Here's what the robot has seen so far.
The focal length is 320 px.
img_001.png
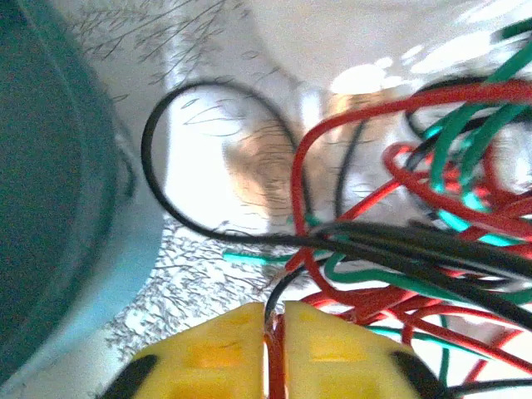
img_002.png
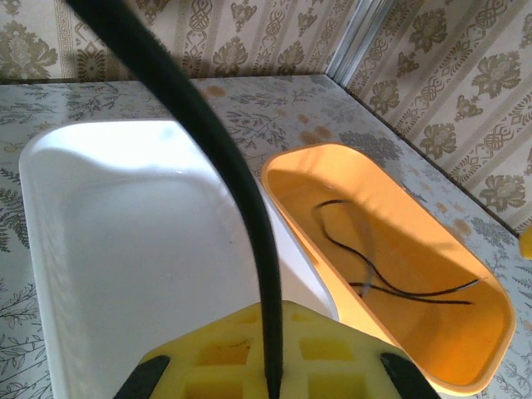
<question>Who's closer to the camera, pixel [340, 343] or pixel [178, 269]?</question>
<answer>pixel [340, 343]</answer>
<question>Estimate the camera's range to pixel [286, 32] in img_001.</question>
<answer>140 mm</answer>
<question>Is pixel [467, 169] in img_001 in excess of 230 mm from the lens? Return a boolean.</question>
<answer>false</answer>
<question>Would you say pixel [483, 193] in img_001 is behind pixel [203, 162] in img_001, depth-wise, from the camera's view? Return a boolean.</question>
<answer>false</answer>
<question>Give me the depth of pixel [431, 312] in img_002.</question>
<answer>330 mm</answer>
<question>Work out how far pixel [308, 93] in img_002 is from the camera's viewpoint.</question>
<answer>592 mm</answer>
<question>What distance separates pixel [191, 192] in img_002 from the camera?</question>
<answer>325 mm</answer>
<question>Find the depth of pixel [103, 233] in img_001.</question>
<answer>65 mm</answer>
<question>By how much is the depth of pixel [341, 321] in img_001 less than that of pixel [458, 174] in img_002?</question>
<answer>519 mm</answer>
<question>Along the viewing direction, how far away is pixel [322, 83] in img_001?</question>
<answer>137 mm</answer>
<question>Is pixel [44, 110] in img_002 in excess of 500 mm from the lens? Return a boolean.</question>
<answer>false</answer>
